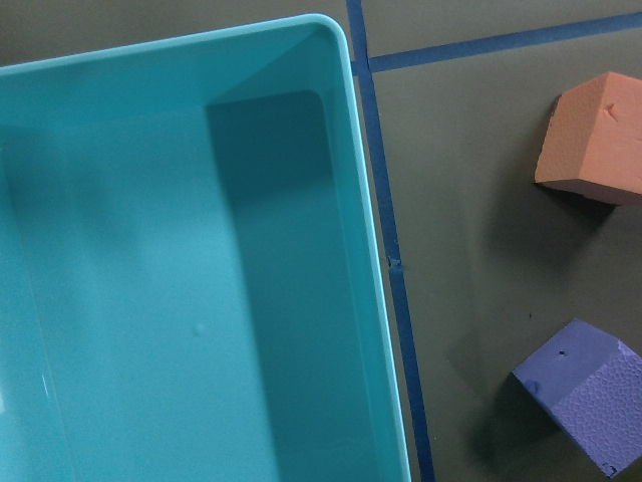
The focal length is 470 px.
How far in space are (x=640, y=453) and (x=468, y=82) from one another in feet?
0.83

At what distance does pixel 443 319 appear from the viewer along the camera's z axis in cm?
33.0

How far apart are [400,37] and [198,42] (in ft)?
0.50

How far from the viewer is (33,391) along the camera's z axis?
322 mm

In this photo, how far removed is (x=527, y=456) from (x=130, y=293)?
0.31m

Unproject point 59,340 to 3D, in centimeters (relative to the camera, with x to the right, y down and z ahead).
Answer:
(-18.5, 6.8, 32.8)

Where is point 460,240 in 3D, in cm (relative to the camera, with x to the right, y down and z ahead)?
(9.7, -0.2, 32.4)

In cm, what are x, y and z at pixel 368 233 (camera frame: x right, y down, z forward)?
(2.3, -0.5, 22.4)

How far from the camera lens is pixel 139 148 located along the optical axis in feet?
1.03

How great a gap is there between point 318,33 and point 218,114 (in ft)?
0.38

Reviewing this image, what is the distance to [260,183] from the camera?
0.32 m

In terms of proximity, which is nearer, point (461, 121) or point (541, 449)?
point (461, 121)

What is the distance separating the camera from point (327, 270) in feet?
1.06

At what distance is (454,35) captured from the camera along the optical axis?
0.31 metres

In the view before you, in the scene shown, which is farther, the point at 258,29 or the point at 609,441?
the point at 609,441

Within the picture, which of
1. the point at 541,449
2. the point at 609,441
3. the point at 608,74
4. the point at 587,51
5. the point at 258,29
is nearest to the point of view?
the point at 258,29

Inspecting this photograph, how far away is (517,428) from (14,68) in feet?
1.24

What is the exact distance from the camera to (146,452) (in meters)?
0.34

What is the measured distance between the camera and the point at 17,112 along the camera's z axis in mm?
268

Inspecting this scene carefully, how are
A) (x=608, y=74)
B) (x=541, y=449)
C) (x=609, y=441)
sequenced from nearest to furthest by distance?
(x=608, y=74) < (x=609, y=441) < (x=541, y=449)

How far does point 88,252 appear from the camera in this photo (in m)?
0.32

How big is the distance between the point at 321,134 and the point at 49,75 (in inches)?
6.27
